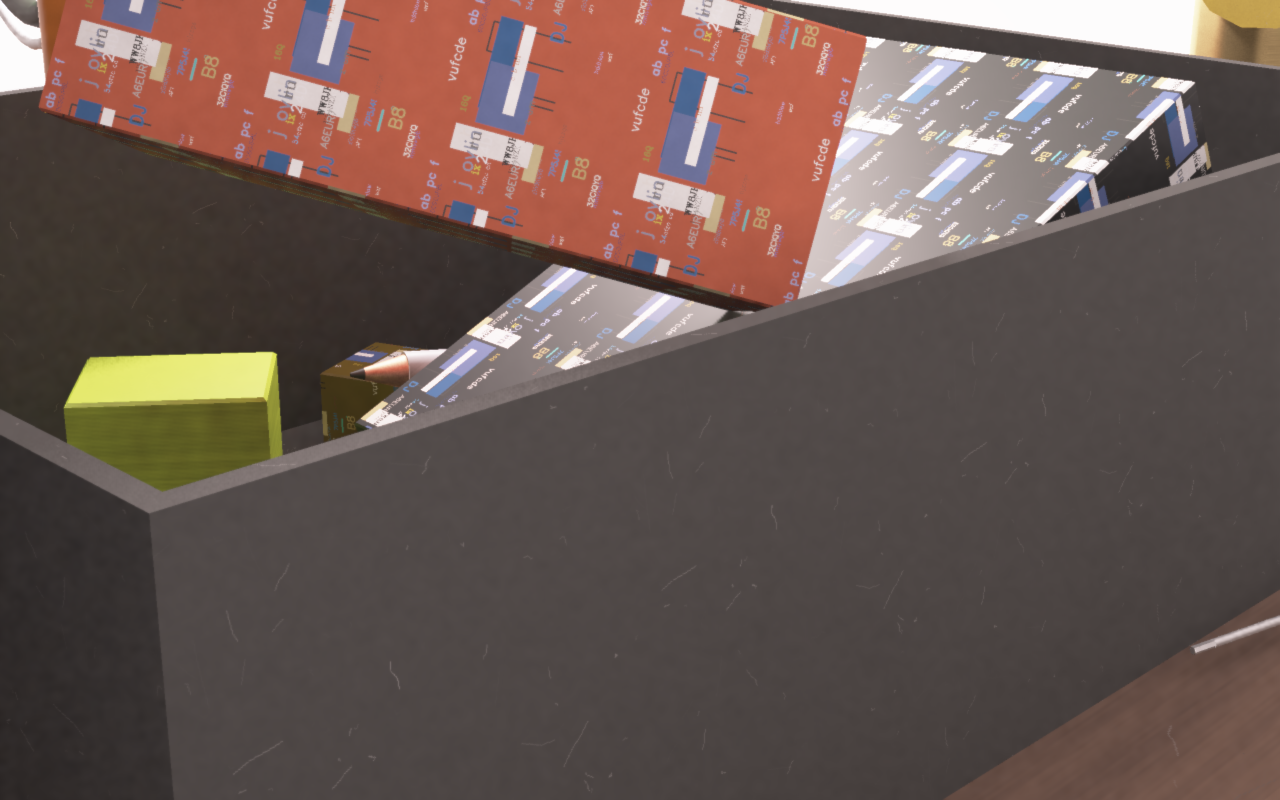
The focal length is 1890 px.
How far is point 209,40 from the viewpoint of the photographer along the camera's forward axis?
0.520 metres

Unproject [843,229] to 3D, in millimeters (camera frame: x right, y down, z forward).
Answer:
(76, -64, 711)

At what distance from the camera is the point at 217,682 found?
36.4 centimetres

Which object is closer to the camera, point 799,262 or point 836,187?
point 799,262

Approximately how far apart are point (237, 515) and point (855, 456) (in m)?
0.192

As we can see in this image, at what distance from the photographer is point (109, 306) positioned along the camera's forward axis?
777mm

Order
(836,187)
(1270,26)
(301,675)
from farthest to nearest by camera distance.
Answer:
(1270,26), (836,187), (301,675)

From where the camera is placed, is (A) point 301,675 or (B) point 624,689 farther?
(B) point 624,689

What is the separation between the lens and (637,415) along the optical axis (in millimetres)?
431

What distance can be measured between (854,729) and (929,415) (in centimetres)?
9.0

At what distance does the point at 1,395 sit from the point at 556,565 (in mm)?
405

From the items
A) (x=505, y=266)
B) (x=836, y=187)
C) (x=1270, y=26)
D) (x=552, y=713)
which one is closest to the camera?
(x=552, y=713)

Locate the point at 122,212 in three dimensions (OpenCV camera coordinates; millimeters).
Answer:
(-210, -76, 770)

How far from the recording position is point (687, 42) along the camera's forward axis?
1.735ft

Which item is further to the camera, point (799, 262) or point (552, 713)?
point (799, 262)

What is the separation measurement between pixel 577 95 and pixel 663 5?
1.37 inches

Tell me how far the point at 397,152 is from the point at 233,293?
0.314 m

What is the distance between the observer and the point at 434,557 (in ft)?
1.302

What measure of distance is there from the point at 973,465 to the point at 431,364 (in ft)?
0.867

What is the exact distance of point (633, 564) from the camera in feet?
1.453

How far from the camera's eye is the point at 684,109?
0.530 metres

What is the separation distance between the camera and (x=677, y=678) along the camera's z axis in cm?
46.5

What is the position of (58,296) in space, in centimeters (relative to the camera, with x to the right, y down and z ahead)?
(-23.3, -4.1, 75.9)
